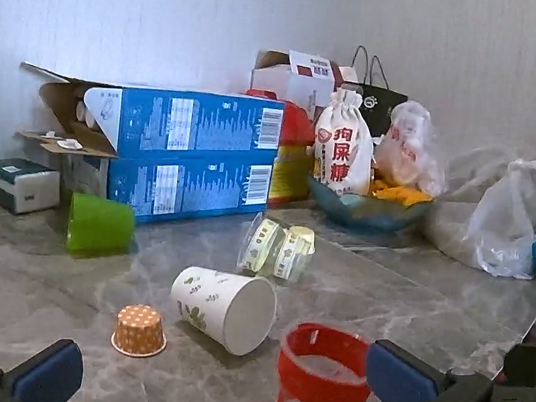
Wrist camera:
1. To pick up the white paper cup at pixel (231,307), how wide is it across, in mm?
~59 millimeters
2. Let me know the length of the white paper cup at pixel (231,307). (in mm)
~96 millimeters
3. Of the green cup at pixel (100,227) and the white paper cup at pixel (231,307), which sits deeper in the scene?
the green cup
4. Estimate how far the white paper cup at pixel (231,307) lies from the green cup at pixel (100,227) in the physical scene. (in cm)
~24.8 centimeters
